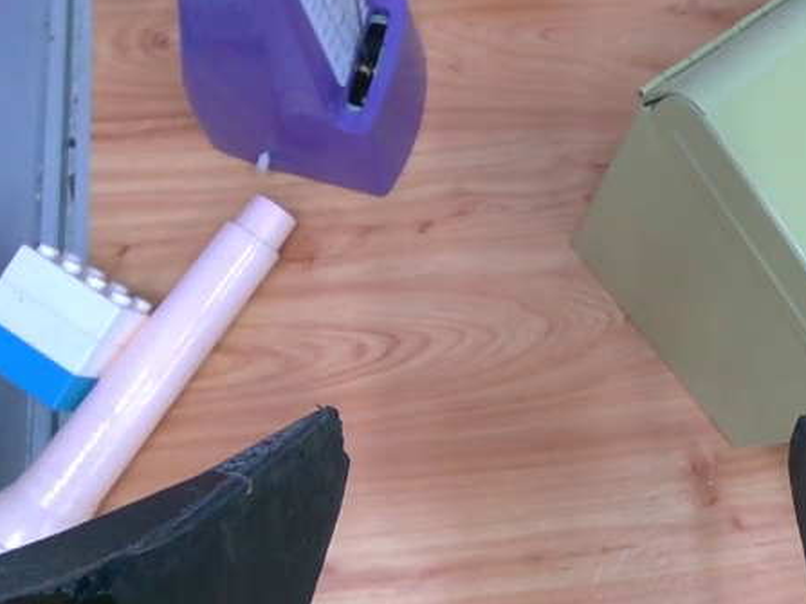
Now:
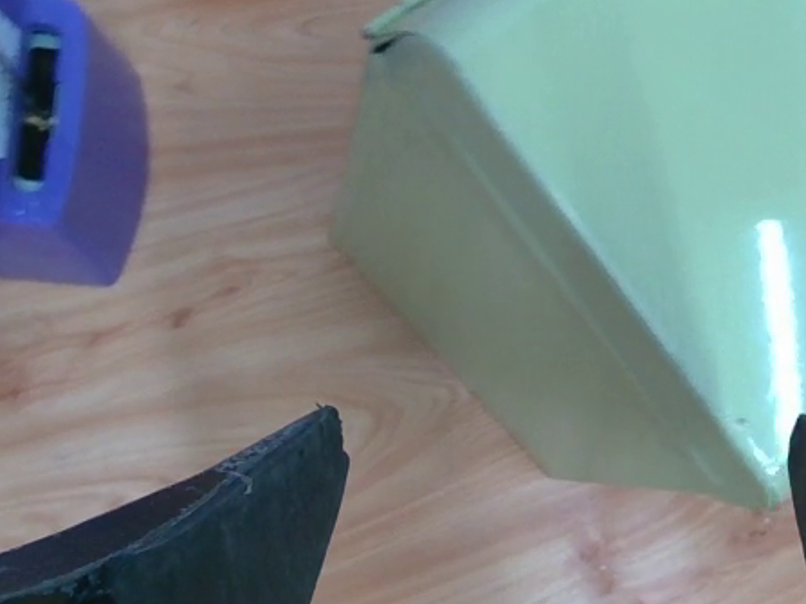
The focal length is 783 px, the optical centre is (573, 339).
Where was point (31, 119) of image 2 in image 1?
[363, 68]
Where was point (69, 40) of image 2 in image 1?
[393, 20]
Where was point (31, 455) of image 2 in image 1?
[312, 302]
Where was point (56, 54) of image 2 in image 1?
[385, 28]
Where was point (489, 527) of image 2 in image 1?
[622, 428]
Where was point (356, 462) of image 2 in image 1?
[528, 355]
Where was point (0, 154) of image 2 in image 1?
[344, 83]
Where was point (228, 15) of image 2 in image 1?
[492, 21]
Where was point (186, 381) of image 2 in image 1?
[420, 272]
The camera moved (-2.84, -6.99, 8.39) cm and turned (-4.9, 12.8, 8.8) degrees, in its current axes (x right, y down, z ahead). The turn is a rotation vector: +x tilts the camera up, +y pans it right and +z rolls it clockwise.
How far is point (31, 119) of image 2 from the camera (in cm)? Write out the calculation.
Same point in image 1: (363, 68)
Lens distortion: small
Without the rotation = (363, 68) rotated by (4.9, -12.8, -8.8) degrees = (97, 14)
Shift in y = 14 - 119 = -105 px
Pixels from centre = 14 - 339 = -325 px
Depth = (focal length * move down - pixels from centre * move ahead) / shift = (783 * (-6.99) - (-325) * 8.39) / (-105) = (-5473.17 - (-2726.75)) / (-105) = -2746.42 / (-105) = 26.2 cm
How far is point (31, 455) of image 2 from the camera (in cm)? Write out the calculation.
Same point in image 1: (312, 302)
Lens distortion: small
Without the rotation = (312, 302) rotated by (4.9, -12.8, -8.8) degrees = (88, 286)
Shift in y = 286 - 455 = -169 px
Pixels from centre = 286 - 339 = -53 px
Depth = (focal length * move down - pixels from centre * move ahead) / shift = (783 * (-6.99) - (-53) * 8.39) / (-169) = (-5473.17 - (-444.67)) / (-169) = -5028.5 / (-169) = 29.8 cm
